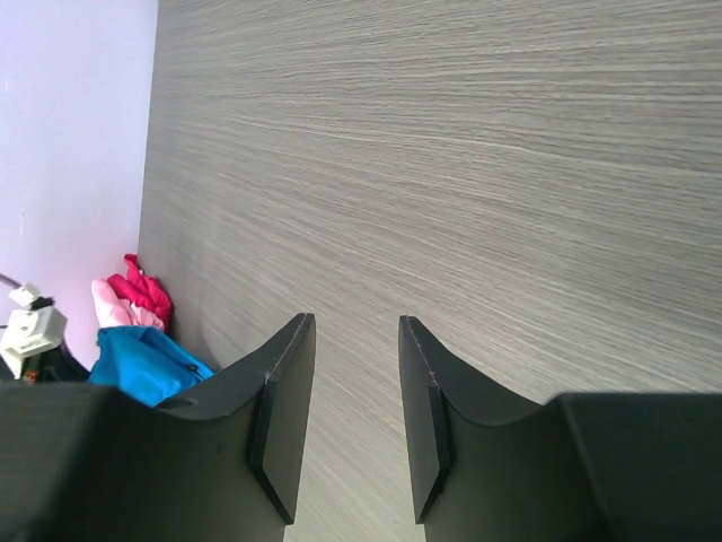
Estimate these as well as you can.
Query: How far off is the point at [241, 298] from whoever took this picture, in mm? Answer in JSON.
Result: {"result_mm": 520}
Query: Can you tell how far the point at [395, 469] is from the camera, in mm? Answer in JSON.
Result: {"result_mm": 341}
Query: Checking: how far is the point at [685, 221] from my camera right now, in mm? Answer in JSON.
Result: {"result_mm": 202}
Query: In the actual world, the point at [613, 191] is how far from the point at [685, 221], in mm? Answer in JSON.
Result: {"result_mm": 35}
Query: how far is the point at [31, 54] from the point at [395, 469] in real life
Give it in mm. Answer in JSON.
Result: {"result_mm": 790}
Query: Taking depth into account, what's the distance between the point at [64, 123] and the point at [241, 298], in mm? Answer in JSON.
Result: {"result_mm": 489}
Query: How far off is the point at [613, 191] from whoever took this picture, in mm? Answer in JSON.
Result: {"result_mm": 224}
